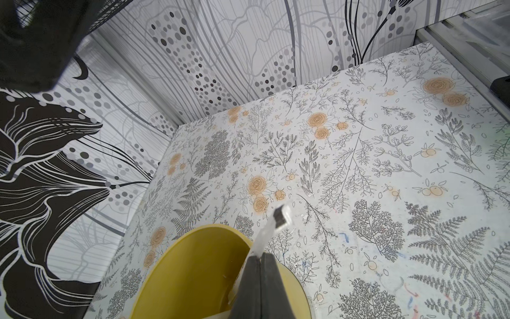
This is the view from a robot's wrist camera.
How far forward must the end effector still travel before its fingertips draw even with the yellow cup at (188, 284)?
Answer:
3.9 centimetres
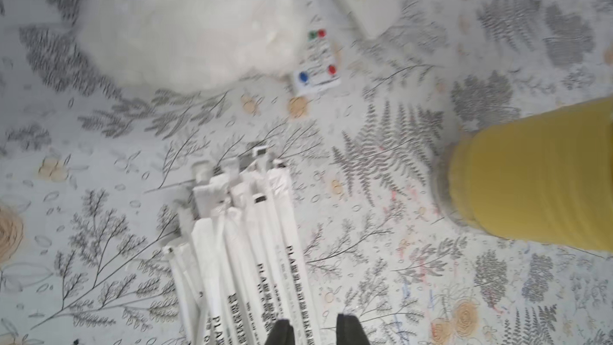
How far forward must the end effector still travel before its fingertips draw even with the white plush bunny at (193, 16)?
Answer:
11.8 centimetres
